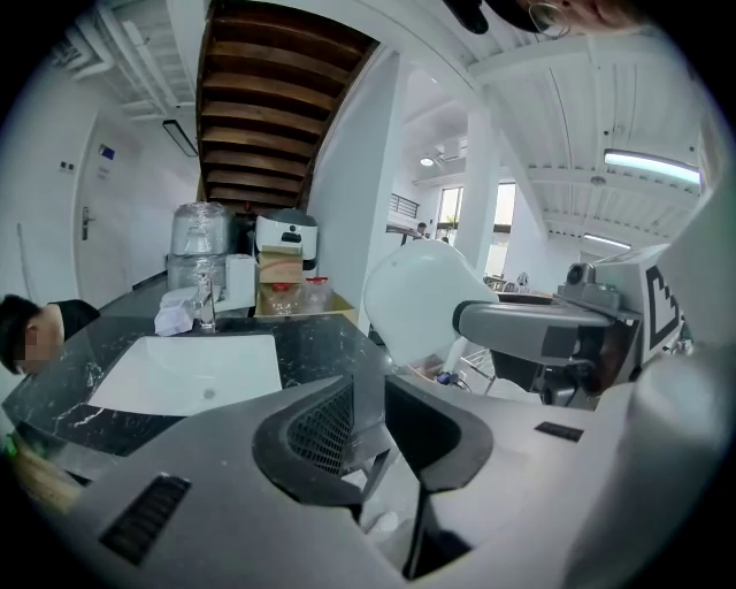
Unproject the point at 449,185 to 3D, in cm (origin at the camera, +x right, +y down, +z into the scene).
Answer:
(342.0, -447.6, 621.0)

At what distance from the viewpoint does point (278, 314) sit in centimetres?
109.1

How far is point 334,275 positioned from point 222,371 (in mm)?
1144

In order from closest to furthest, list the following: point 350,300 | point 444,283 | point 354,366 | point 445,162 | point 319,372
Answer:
point 444,283 → point 319,372 → point 354,366 → point 350,300 → point 445,162

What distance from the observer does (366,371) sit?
0.411m

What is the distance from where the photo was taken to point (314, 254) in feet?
5.062

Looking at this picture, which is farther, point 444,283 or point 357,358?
point 357,358

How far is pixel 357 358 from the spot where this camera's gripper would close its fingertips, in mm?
370

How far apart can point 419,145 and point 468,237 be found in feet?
20.230

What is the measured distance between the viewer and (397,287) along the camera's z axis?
130 millimetres

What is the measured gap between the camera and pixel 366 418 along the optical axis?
0.276 meters

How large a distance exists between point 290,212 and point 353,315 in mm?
1015

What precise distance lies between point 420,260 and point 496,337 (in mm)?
73

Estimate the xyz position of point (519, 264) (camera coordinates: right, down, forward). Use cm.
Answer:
(501.3, -95.7, 463.8)

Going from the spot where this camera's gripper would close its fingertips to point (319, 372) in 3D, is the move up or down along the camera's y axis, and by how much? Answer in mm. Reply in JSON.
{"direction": "down", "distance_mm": 130}

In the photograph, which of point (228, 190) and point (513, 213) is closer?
point (228, 190)

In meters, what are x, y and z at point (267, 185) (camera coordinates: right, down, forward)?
(-1.239, -1.339, 1.801)

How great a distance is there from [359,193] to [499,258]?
658.1cm

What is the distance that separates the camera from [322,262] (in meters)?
1.676

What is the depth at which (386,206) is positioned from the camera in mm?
951

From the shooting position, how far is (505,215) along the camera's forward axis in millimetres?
5122

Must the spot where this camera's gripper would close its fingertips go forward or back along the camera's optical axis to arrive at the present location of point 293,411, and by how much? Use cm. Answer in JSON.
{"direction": "back", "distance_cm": 4.9}

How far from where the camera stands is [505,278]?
198.18 inches

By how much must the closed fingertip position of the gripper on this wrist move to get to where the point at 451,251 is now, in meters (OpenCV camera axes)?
(0.057, -0.086, 0.016)

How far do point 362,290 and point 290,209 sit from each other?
0.955m

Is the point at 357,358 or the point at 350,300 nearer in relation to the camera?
the point at 357,358

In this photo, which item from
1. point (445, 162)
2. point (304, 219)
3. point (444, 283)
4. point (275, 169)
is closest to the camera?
point (444, 283)
